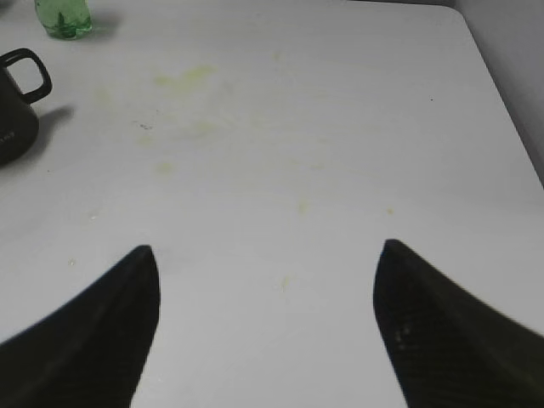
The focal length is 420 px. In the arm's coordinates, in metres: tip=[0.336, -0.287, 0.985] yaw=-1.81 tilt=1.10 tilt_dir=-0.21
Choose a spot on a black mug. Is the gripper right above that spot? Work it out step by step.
Black mug: at (17, 102)
Spot straight below the gripper: below the picture
Gap right in the picture ≈ -0.235 m
Gap up in the picture ≈ 0.254 m
Picture right, in the arm's axes = (cos(yaw), sin(yaw)) = (cos(-1.81), sin(-1.81)) = (-0.237, -0.972)
Picture up, in the arm's axes = (-sin(yaw), cos(yaw)) = (0.972, -0.237)
Move = gap right × picture right + gap up × picture up = -0.235 × (-0.237, -0.972) + 0.254 × (0.972, -0.237) = (0.303, 0.168) m
Target = tip + move = (0.336, -0.287) + (0.303, 0.168) = (0.639, -0.119) m
Length of the move = √(0.303² + 0.168²) = 0.346 m
Lined up (within 0.02 m)? 0.346 ≥ 0.02, so no
